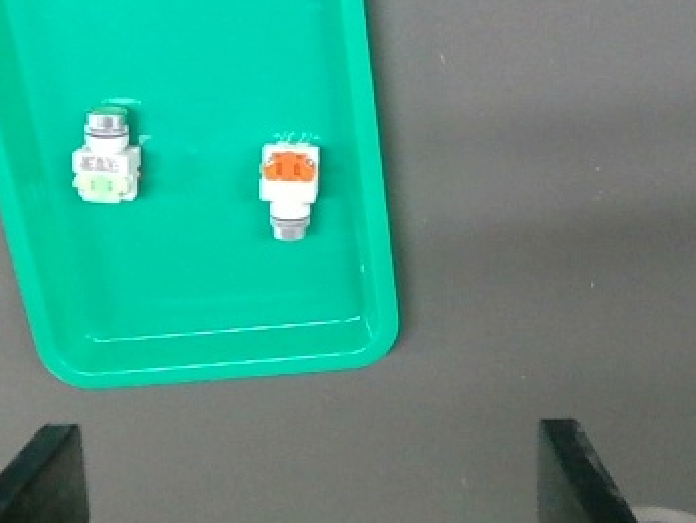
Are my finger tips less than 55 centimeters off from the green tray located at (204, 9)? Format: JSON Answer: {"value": true}
